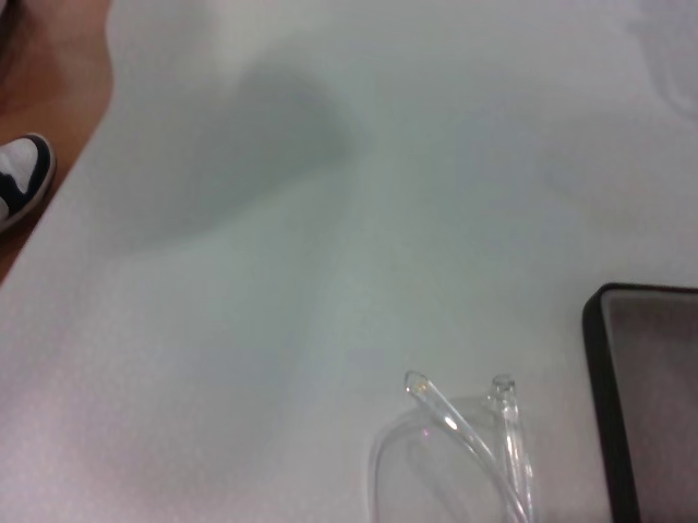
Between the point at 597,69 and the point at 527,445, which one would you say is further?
the point at 597,69

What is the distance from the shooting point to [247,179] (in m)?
0.263

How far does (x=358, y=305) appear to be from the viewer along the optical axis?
24.1cm

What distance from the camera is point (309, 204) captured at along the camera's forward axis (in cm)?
26.0

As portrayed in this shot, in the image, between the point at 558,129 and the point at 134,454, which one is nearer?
the point at 134,454

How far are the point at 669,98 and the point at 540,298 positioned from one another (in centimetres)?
13.6

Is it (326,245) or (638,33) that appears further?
(638,33)

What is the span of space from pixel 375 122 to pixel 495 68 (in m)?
0.069

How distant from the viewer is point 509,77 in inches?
12.17

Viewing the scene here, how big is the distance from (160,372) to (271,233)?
65 millimetres

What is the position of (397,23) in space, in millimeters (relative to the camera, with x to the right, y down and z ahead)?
(20, -116, 320)

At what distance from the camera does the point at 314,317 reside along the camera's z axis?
23.7cm

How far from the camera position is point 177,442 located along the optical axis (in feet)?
0.694

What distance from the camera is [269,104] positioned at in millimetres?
285

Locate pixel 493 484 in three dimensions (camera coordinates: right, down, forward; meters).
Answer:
(0.044, 0.071, 0.214)

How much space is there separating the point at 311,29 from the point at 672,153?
0.174 meters

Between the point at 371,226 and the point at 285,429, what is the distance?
0.086 meters

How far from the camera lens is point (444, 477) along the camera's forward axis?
214 mm

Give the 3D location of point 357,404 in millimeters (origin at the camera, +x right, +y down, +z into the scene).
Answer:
(0, 48, 223)

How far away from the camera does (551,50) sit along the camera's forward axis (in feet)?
1.055

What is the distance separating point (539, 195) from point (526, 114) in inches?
1.74
